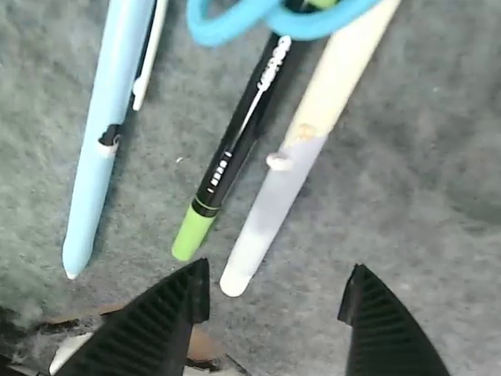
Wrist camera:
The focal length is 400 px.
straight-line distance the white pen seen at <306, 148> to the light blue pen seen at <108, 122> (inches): 2.6
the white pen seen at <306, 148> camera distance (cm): 13.5
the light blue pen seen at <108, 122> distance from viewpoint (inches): 5.2
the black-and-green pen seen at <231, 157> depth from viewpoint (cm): 13.9
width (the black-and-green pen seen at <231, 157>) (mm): 11
